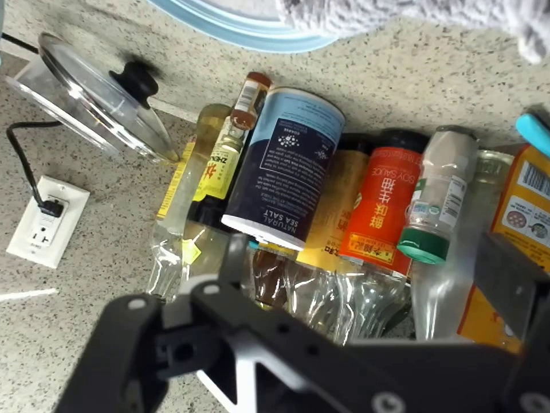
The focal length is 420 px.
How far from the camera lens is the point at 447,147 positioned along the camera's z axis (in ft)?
1.188

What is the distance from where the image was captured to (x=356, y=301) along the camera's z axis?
475mm

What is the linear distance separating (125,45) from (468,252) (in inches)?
15.57

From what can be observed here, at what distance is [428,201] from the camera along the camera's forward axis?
0.356 meters

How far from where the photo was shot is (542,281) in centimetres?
12.3

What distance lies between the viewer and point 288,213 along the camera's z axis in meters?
0.373

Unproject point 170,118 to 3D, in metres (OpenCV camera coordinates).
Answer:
(-0.152, -0.128, 0.618)

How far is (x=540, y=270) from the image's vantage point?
0.127 m

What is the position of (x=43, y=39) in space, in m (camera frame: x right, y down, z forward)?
(-0.216, -0.156, 0.399)

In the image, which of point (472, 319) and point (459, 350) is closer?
point (459, 350)

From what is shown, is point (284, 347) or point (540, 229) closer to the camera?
point (284, 347)

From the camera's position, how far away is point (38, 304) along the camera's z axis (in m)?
0.574

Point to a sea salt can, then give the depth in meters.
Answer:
(284, 167), 0.377 meters

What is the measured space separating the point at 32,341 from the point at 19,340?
1.6 centimetres

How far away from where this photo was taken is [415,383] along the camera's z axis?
8.3cm

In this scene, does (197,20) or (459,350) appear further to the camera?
(197,20)

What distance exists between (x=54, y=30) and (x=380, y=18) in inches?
16.90

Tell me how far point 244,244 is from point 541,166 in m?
0.333

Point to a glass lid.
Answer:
(101,103)
